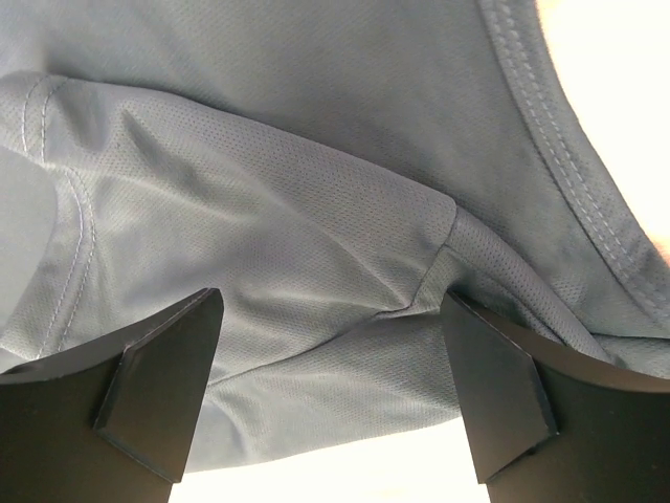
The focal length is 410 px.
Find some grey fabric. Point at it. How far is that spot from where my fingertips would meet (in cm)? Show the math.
Where the fingertips would meet: at (328, 300), depth ≈ 14.9 cm
Grey fabric: at (338, 162), depth ≈ 13.0 cm
Forward = object depth − fingertip depth = 13.0 − 14.9 = -1.9 cm
Right of the fingertips ≈ 0.3 cm
Down from the fingertips ≈ -4.6 cm
Distance = √(forward² + right² + down²) = √((-1.9)² + 0.3² + (-4.6)²) = 5.0 cm
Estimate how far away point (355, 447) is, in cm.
20.5
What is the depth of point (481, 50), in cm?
11.4
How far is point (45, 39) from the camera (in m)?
0.150
